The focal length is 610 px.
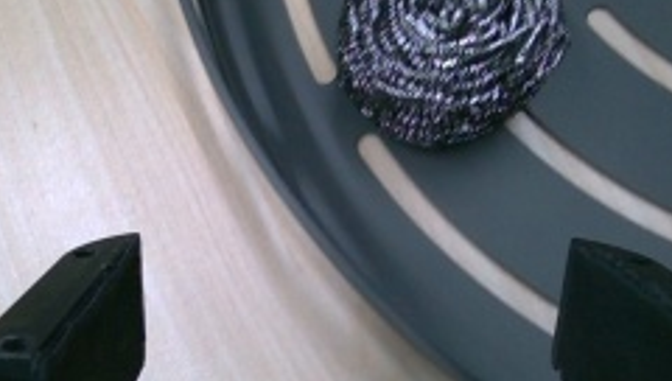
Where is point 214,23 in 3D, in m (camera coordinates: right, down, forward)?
(-0.039, -0.053, 0.196)

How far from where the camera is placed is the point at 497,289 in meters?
0.177

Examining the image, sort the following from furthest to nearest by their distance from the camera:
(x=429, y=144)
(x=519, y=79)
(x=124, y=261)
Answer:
(x=429, y=144), (x=519, y=79), (x=124, y=261)

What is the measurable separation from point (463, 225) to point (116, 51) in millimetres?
126

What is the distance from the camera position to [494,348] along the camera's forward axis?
6.76 inches

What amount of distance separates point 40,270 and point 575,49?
17.9 centimetres

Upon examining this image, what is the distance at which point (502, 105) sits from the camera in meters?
0.159

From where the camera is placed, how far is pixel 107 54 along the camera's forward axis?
7.90 inches

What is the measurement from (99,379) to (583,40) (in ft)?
0.559

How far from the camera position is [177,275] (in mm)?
183

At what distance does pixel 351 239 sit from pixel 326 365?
0.124 feet

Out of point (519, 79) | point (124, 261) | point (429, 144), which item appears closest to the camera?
point (124, 261)

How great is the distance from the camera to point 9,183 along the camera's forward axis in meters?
0.193

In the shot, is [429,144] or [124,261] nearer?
[124,261]

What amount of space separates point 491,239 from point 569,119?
43mm

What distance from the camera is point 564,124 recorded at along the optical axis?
0.186m

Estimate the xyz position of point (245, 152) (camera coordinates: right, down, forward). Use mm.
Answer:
(-29, -12, 191)

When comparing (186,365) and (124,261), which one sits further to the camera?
(186,365)

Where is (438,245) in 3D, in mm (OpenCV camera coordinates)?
(30, 16, 180)

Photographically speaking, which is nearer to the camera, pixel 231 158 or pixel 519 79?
pixel 519 79

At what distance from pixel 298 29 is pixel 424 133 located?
2.28 inches

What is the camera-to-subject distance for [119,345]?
84mm

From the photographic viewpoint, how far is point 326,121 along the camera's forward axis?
0.190m
